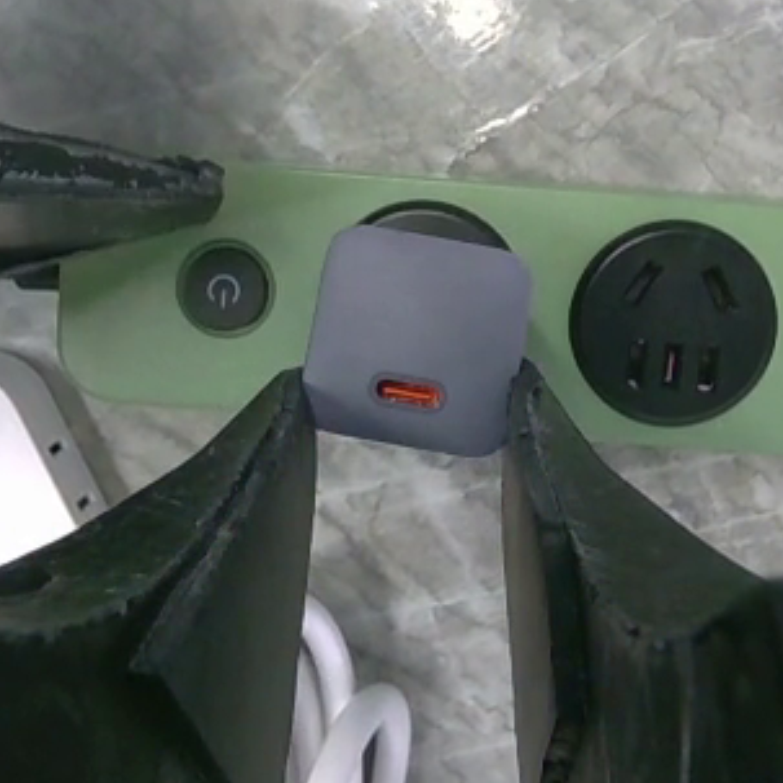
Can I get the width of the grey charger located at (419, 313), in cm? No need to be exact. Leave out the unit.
3
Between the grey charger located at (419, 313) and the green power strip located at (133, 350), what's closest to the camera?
grey charger
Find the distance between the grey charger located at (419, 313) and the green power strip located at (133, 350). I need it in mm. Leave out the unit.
75
